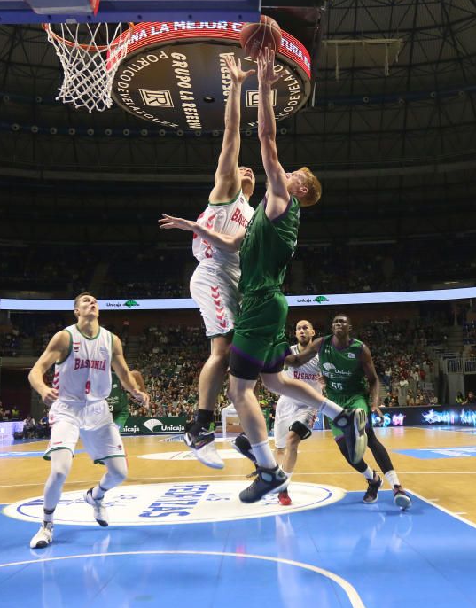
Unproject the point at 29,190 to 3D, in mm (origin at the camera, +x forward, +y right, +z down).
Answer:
(32005, -11163, -6057)

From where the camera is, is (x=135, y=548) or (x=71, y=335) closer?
(x=135, y=548)

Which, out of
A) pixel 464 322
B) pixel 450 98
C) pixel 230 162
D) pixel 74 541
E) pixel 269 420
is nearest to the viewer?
pixel 230 162

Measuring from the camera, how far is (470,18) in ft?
69.5

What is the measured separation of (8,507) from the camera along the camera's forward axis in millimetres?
7451

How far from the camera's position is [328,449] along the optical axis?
47.7ft

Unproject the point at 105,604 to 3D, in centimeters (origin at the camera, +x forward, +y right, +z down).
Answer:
(362, -80, 182)

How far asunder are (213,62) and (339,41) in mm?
12292

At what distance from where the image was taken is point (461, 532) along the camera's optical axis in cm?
526

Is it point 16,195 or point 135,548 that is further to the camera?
point 16,195

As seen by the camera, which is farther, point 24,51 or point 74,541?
point 24,51

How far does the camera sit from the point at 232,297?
4.49m

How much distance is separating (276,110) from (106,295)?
952 inches

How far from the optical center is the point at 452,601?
11.5ft

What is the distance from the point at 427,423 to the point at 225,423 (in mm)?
8804

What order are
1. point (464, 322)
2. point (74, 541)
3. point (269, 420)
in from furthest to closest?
1. point (464, 322)
2. point (269, 420)
3. point (74, 541)

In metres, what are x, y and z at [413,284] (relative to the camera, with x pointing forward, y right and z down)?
(32.44, 9.52, -1.08)

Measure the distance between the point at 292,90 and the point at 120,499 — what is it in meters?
6.17

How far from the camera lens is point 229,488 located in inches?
326

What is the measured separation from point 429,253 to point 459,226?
2307mm

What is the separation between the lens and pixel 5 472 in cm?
1140

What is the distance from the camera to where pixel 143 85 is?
8.58m

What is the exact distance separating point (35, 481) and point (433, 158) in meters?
24.1
